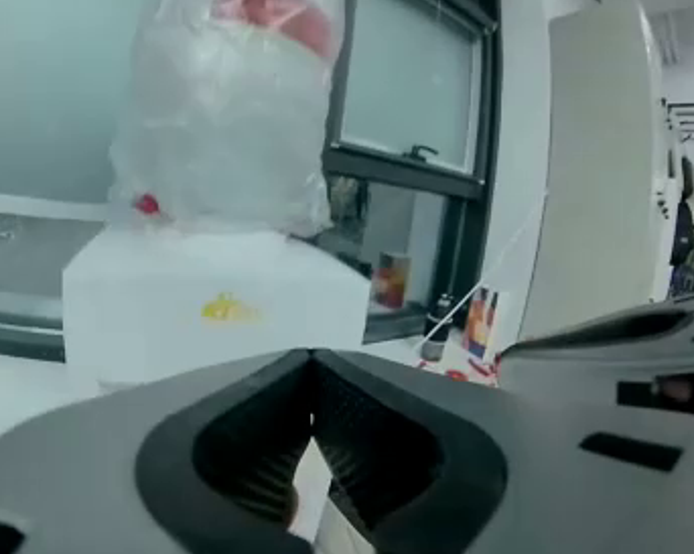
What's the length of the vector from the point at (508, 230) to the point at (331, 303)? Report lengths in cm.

123.1 centimeters

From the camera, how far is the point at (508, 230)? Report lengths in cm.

127.4 centimeters

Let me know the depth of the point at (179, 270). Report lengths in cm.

22.1 centimeters

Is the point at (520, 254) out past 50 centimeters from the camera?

Yep

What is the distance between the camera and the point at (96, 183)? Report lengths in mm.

593 millimeters

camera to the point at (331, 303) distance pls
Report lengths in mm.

296 millimeters

